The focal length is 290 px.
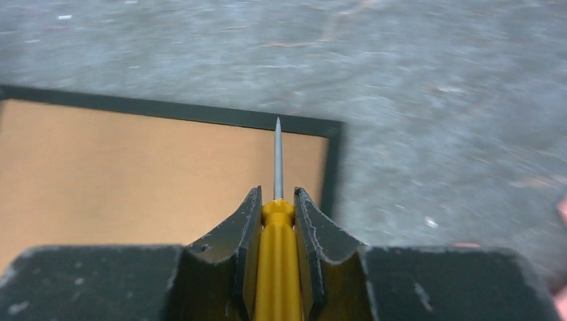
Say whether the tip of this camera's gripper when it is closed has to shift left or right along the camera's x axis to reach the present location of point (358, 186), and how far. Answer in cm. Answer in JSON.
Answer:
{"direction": "right", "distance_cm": 8.5}

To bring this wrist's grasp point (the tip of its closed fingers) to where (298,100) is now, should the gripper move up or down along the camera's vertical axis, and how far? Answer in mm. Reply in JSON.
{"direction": "up", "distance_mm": 88}

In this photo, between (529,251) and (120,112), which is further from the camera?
(120,112)

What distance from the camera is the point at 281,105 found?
34.0 cm

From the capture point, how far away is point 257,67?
35.2cm

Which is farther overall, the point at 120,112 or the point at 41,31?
the point at 41,31

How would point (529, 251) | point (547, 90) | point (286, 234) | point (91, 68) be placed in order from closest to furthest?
point (286, 234), point (529, 251), point (547, 90), point (91, 68)

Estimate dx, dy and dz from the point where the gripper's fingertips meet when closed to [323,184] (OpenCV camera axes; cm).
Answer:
(4.7, 0.9, 16.7)

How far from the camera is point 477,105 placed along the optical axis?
31.5 centimetres

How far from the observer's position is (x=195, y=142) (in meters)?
0.322

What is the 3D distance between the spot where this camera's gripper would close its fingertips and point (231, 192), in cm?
16.7

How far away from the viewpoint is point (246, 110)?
1.126ft

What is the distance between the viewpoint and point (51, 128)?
34.6 centimetres

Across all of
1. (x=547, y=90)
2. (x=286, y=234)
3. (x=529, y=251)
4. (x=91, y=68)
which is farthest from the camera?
(x=91, y=68)

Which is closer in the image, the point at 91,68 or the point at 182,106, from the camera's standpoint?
the point at 182,106

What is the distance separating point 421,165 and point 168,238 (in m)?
0.282

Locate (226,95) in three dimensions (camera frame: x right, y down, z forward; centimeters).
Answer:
(-6.7, -7.9, 35.0)

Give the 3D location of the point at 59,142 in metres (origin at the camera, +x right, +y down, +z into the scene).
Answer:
(-0.265, -0.023, 0.342)

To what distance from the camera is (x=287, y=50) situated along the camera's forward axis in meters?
0.351

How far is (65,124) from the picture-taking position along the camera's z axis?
0.345 m

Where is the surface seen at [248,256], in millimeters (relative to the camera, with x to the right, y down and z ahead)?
(-8, 23, 71)

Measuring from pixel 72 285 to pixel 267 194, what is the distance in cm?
27.2

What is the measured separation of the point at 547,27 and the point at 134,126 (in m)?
0.480

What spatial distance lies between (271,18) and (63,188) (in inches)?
12.59

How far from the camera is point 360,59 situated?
1.110 ft

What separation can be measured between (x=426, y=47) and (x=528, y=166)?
0.167 m

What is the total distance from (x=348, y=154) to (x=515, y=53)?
0.715 feet
